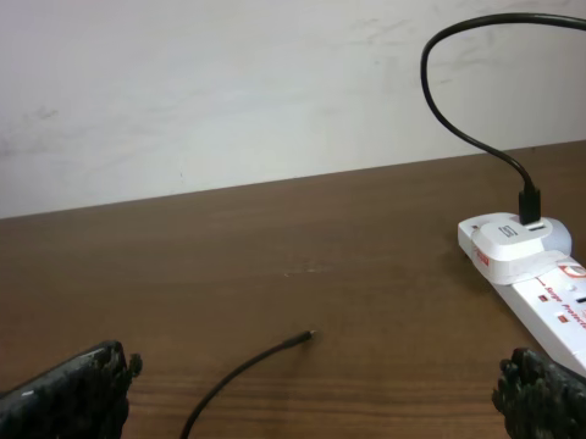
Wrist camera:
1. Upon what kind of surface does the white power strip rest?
A brown, wood-like surface
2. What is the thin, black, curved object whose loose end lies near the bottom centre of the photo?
A black cable
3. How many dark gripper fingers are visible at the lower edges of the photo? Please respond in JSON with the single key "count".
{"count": 2}
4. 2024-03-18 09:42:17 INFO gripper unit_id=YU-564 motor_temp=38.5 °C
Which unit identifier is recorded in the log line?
YU-564
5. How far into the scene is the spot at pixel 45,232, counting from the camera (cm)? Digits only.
69.0
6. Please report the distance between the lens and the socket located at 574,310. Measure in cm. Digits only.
25.9
